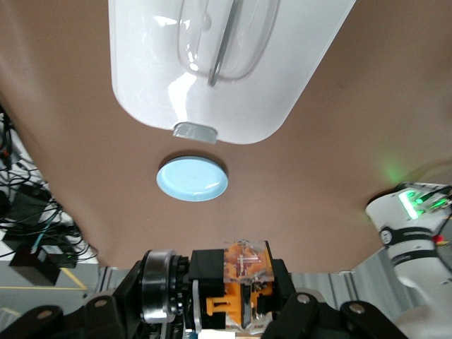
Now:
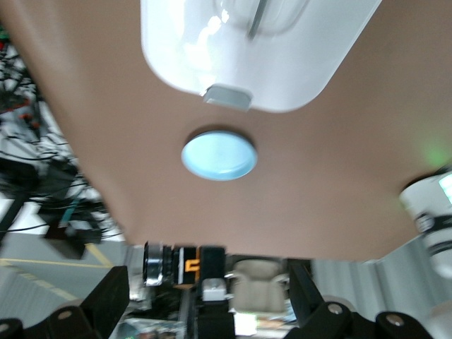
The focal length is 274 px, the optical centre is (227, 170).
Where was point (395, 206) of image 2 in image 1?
[361, 220]
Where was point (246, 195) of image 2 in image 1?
[221, 214]
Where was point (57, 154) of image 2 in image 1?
[27, 180]
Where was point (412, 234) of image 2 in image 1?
[378, 246]
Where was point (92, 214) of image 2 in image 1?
[66, 238]
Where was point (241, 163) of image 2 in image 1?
[215, 185]
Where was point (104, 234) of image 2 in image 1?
[79, 257]
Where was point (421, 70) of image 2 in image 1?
[371, 101]
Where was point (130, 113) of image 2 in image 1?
[103, 140]
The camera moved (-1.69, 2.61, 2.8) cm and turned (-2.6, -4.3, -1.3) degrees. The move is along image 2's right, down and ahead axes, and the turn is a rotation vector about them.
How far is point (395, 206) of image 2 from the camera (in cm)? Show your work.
In image 1: (361, 220)
Lens distortion: small
Corrected for the turn = (361, 220) rotated by (2.6, 4.3, 1.3) degrees = (385, 212)
Shift in x = 385 - 395 = -10 px
Pixels from centre = 385 - 227 = 158 px
Depth = (focal length · move right - pixels from centre · move ahead) / shift = (274 · (-1.69) - 158 · 2.8) / (-10) = (-463.06 - 442.4) / (-10) = -905.46 / (-10) = 90.5 cm
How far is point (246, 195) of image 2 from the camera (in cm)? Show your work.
In image 1: (221, 214)
Lens distortion: small
Corrected for the turn = (221, 214) rotated by (2.6, 4.3, 1.3) degrees = (241, 201)
Shift in y = 201 - 195 = 6 px, too small to triangulate
Depth by eye ≈ 88.6 cm
